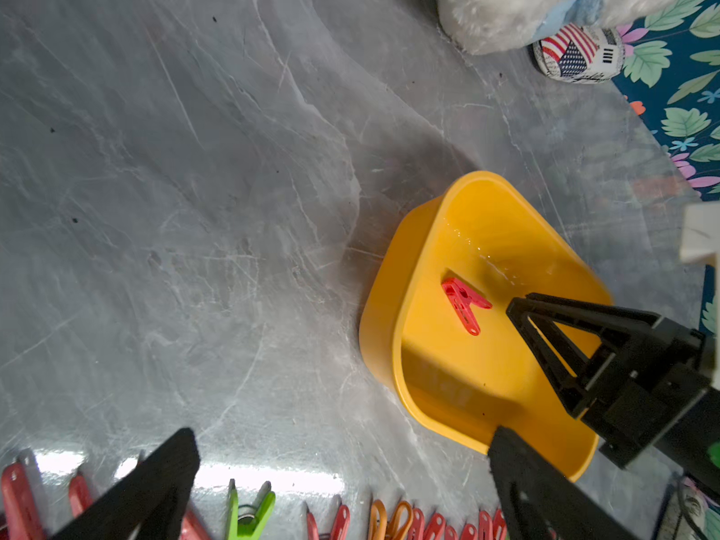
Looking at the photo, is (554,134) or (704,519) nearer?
(554,134)

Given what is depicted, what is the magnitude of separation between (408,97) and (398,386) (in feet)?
0.72

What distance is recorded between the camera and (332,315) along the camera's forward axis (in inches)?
8.73

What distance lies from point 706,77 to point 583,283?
16.13 inches

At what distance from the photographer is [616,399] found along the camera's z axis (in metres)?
0.17

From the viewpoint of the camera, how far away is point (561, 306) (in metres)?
0.21

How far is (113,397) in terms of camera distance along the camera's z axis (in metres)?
0.16

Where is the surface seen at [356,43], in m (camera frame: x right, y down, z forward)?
(-0.004, -0.165, 0.236)

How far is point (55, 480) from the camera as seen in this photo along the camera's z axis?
0.15m

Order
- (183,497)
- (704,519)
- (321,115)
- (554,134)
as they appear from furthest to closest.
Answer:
(704,519)
(554,134)
(321,115)
(183,497)

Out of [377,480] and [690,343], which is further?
[377,480]

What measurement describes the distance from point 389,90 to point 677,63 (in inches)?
17.87

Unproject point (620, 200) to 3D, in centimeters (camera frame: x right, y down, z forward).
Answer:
(36.9, -9.2, 44.2)

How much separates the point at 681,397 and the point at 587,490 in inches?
12.87

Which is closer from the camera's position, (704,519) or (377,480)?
(377,480)

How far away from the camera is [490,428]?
0.922 ft

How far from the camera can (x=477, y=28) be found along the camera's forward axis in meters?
0.24

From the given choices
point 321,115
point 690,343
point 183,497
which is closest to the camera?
point 183,497

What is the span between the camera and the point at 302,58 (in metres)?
0.21

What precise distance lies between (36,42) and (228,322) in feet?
0.54

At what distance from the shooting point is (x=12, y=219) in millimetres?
141

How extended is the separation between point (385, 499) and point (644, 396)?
186mm

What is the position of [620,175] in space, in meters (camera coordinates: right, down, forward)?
(0.370, -0.125, 0.444)
